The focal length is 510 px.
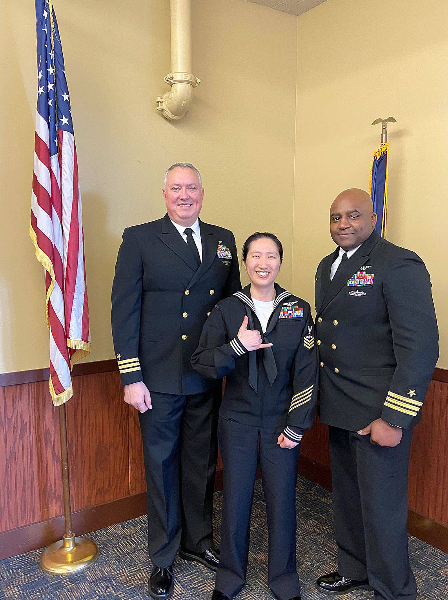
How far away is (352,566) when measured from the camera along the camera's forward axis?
225 centimetres

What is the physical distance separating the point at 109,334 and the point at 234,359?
1.05 meters

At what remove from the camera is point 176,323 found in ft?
7.45

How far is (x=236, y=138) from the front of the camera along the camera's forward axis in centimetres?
324

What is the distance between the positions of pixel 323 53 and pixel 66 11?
1576 mm

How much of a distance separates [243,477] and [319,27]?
2.78m

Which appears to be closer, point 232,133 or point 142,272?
point 142,272

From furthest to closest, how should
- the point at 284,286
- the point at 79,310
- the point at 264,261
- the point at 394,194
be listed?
the point at 284,286 → the point at 394,194 → the point at 79,310 → the point at 264,261

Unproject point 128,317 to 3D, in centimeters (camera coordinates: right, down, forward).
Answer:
(-41, 7, 221)

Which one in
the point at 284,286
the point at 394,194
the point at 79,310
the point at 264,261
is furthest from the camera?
the point at 284,286

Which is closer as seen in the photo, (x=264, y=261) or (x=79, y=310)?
(x=264, y=261)

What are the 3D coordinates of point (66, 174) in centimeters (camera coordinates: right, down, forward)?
(-71, -57, 232)

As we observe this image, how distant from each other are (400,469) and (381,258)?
822 millimetres

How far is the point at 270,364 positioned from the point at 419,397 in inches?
22.1

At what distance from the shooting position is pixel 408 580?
2.01 meters

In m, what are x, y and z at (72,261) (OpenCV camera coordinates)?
(-0.69, -0.18, 2.35)

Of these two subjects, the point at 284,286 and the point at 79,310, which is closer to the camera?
the point at 79,310

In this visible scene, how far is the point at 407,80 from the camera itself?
107 inches

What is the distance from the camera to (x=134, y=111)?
2817mm

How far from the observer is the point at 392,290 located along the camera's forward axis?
192 centimetres

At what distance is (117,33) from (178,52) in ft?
1.09

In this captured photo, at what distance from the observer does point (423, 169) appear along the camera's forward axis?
2.67m

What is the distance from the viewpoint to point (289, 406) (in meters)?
2.10
